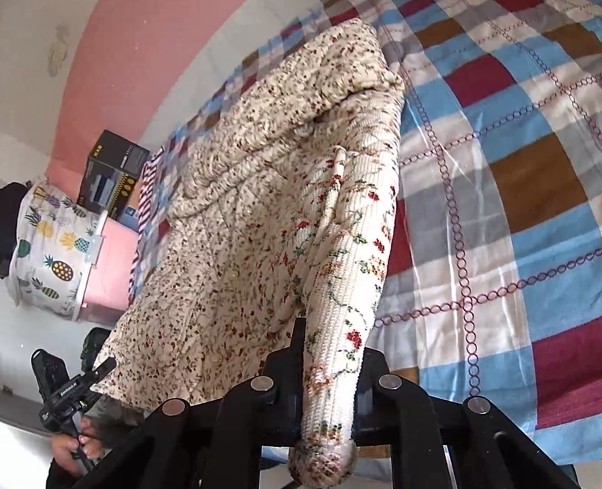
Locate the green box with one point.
I can't answer that: there isn't a green box in the photo.
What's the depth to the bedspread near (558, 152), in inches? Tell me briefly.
6.0 inches or so.
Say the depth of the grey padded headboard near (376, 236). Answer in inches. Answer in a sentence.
This image doesn't seem to have a grey padded headboard in it.
